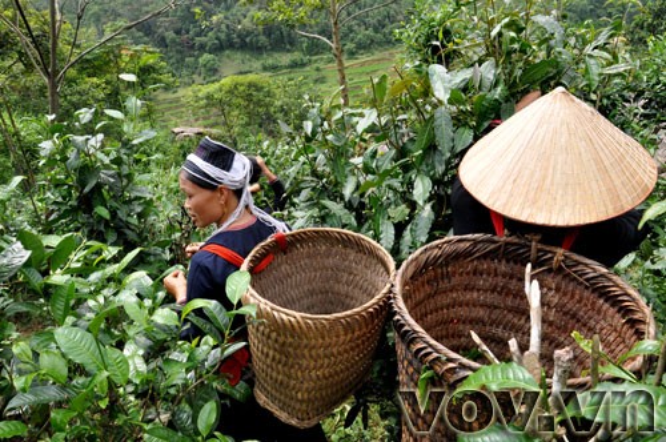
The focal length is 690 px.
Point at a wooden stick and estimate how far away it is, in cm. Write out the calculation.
Pixel: (534, 317)
Edge pixels: (534, 280), (537, 354)
Size in the image = sqrt((537 - 534)^2 + (354 - 280)^2) = 74 px
True size ≈ 12.7 cm
Depth = focal length * true size / size in the image = 690 * 12.7 / 74 = 118.4 cm
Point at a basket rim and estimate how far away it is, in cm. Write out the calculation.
Pixel: (452, 356)
Edge pixels: (393, 318), (636, 292)
Size in the image = sqrt((636 - 393)^2 + (318 - 292)^2) = 244 px
True size ≈ 45.9 cm
Depth = focal length * true size / size in the image = 690 * 45.9 / 244 = 129.8 cm
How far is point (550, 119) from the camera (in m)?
1.537
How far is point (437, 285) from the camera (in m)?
1.620
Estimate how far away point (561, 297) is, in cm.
158.9
